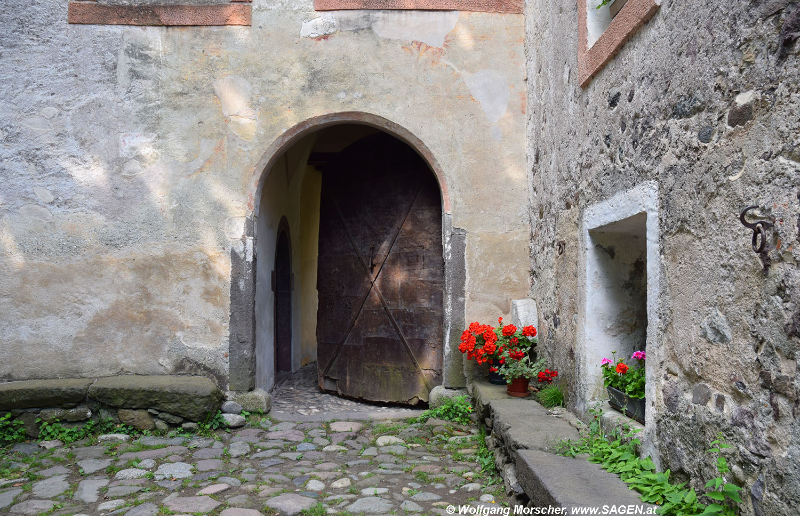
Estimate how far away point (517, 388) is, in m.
4.113
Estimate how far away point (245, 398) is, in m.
4.742
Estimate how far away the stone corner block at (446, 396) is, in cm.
477.3
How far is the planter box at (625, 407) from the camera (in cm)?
294.5
